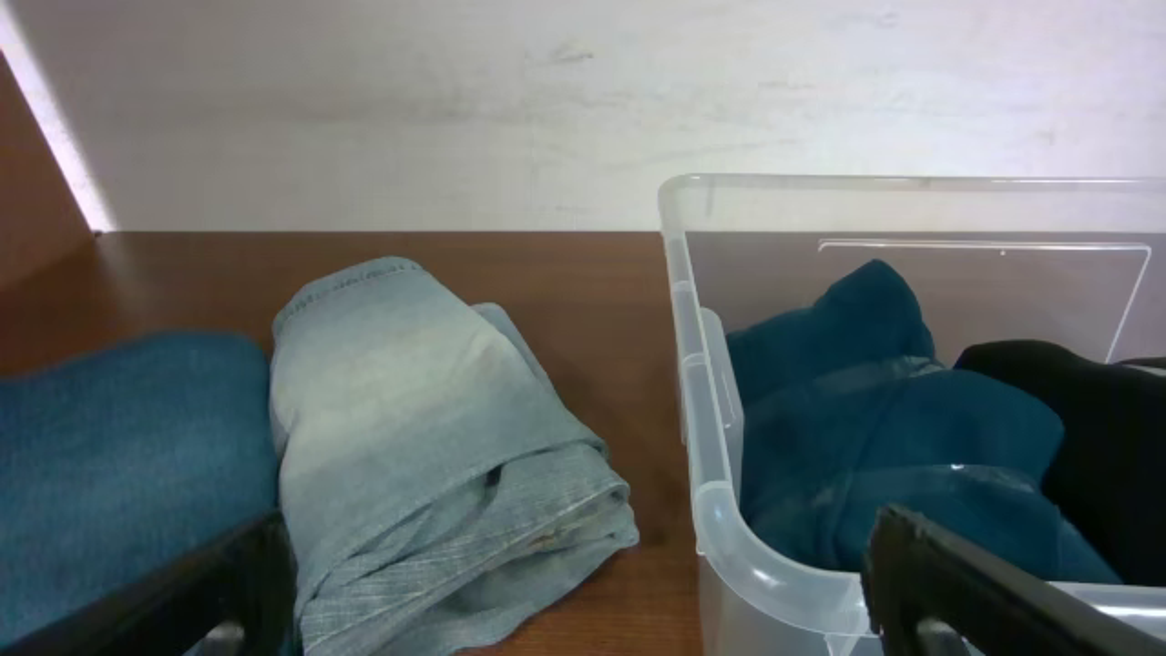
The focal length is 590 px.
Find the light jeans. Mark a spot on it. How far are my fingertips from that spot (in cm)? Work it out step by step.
Where the fingertips would meet: pixel (579, 539), depth ≈ 9.5 cm
Light jeans: pixel (456, 492), depth ≈ 26.0 cm
Forward = object depth - fingertip depth = 26.0 - 9.5 = 16.5 cm
Right of the fingertips ≈ -5.6 cm
Down from the fingertips ≈ 3.8 cm
Distance = sqrt(forward^2 + right^2 + down^2) = sqrt(16.5^2 + (-5.6)^2 + 3.8^2) = 17.8 cm
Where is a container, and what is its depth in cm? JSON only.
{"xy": [1022, 254], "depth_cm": 35.4}
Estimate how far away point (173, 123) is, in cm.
58.1
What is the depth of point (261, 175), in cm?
60.5
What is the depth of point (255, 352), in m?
0.361
